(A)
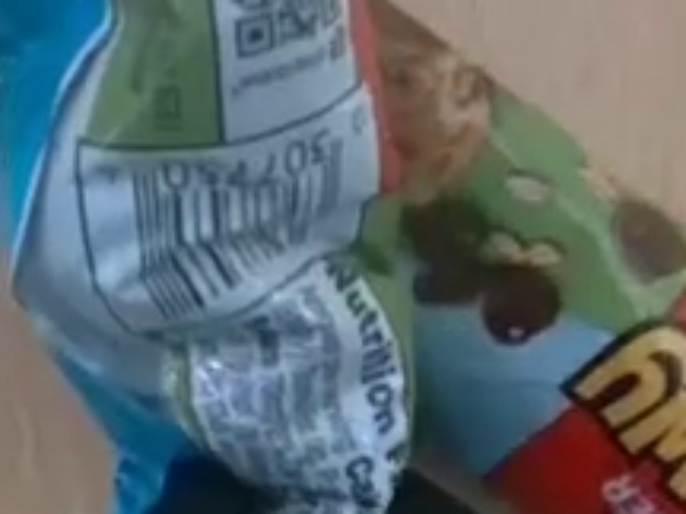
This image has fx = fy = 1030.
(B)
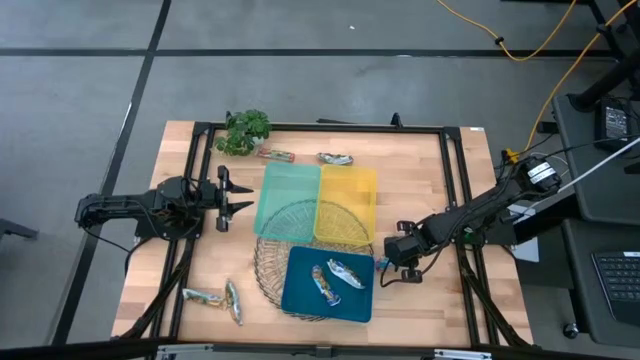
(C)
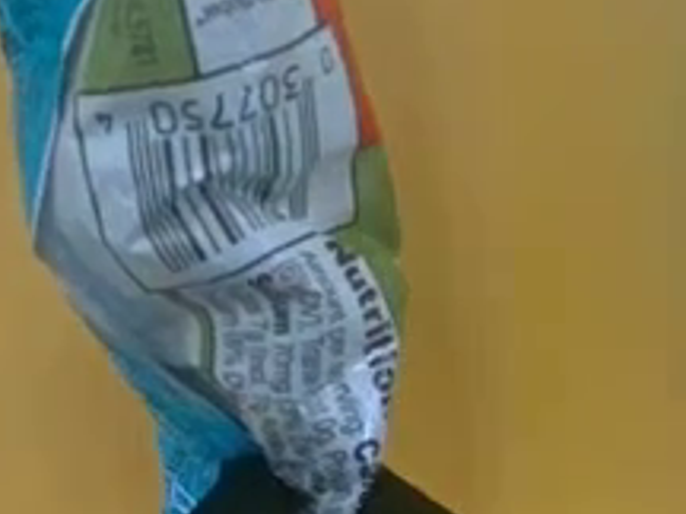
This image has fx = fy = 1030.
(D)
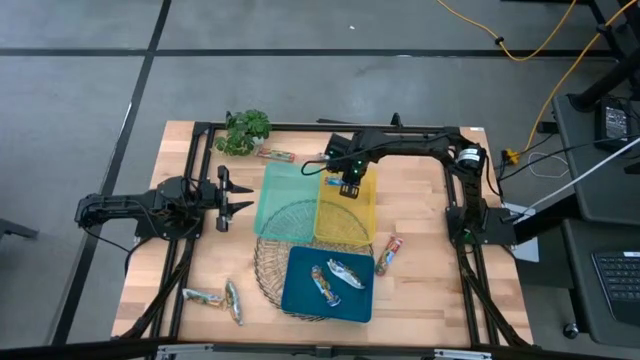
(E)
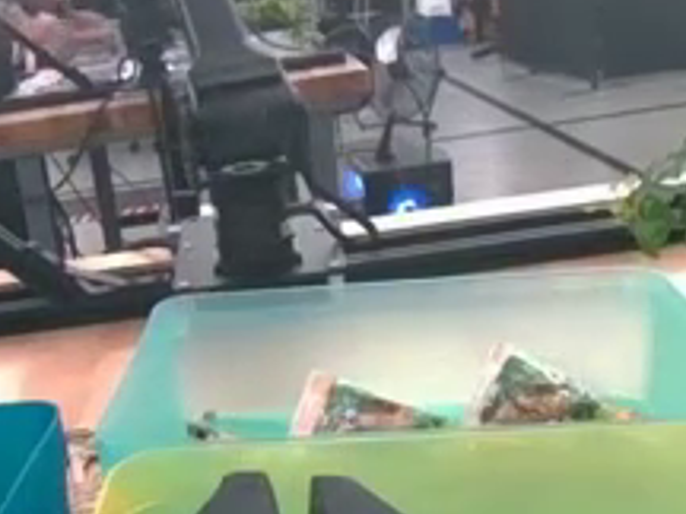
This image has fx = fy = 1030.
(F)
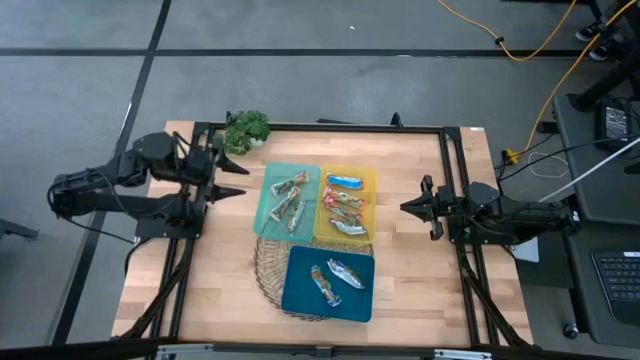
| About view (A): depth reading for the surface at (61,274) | 3.3 inches |
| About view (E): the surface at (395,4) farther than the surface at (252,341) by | 152.2 inches |
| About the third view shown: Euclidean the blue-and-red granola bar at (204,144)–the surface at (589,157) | 2.7 inches |
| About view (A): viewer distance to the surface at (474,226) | 3.9 inches |
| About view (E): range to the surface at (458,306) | 21.5 inches |
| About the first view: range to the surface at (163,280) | 3.3 inches |
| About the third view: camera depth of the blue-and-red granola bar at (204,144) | 3.5 inches |
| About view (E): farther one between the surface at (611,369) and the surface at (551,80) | The surface at (551,80) |
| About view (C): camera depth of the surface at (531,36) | 5.5 inches |
